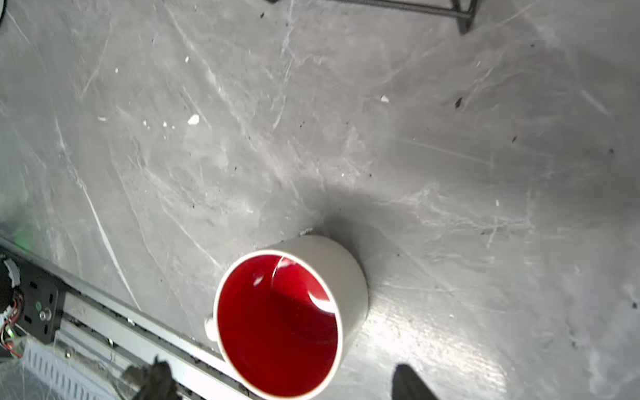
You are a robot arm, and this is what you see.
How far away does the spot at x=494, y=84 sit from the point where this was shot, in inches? 9.6
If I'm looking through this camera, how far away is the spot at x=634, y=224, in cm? 22.4
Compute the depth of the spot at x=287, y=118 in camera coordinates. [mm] 289
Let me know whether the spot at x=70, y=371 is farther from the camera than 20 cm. yes
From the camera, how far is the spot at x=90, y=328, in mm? 378
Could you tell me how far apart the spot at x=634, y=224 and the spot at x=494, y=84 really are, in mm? 108
